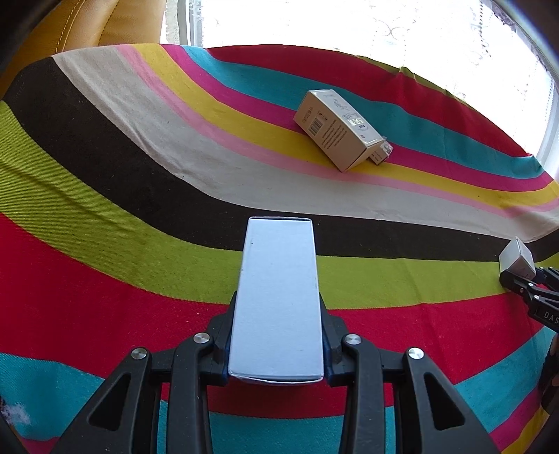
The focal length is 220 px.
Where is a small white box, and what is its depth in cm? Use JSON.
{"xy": [276, 333], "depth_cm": 7.7}
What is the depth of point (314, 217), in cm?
17.7
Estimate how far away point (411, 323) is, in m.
0.117
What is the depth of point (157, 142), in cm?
12.6
